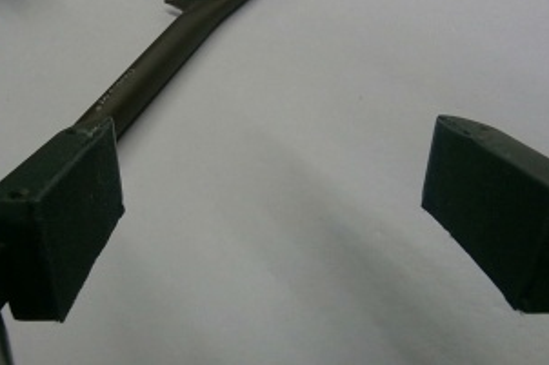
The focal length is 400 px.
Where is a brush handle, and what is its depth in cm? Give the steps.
Location: (120, 104)
Edge pixels: (139, 56), (166, 83)
Apparent span = √((166 - 139)² + (83 - 56)²) = 38 px
Actual span ≈ 2.0 cm
Depth = focal length × actual span / apparent span = 400 × 2.0 / 38 = 21.1 cm
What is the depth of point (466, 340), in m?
0.121
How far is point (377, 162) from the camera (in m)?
0.161
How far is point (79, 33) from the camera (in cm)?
26.1
